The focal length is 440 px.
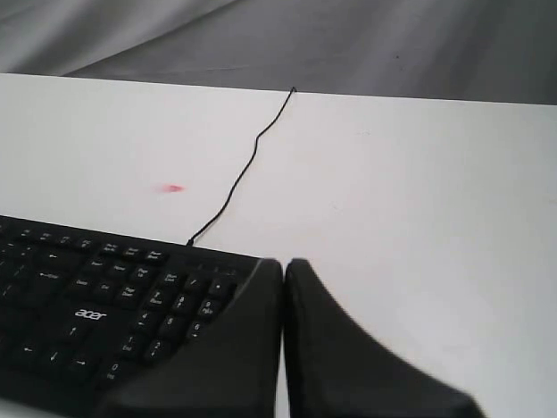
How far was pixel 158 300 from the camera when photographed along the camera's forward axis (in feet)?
1.00

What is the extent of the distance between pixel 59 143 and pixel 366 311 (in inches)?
16.70

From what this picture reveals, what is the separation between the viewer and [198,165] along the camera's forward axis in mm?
500

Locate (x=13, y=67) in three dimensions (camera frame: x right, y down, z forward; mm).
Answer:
(-764, -409, 1266)

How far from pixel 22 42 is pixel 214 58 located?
541 millimetres

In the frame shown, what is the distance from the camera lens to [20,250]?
348mm

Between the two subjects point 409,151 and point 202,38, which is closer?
point 409,151

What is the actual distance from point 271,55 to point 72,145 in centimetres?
76.0

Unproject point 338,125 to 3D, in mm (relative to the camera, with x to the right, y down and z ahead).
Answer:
(81, -112, 584)

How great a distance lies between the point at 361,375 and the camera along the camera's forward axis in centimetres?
6.3

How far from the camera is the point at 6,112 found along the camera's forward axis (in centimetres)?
61.4

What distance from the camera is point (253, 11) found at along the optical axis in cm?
111.7

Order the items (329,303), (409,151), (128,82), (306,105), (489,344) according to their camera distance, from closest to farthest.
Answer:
(329,303) → (489,344) → (409,151) → (306,105) → (128,82)

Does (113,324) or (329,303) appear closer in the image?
(329,303)

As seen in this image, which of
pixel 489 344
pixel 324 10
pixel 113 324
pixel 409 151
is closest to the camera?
pixel 113 324

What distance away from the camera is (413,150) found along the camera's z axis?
1.746 feet

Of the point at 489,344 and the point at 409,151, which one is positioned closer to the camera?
the point at 489,344

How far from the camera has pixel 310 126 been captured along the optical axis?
58.4 cm

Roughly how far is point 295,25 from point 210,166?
77.2 cm

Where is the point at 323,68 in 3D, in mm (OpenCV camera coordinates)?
(123, -383, 1185)

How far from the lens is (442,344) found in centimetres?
31.4

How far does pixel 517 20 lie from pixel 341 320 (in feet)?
4.04

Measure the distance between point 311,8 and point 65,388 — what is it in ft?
3.47
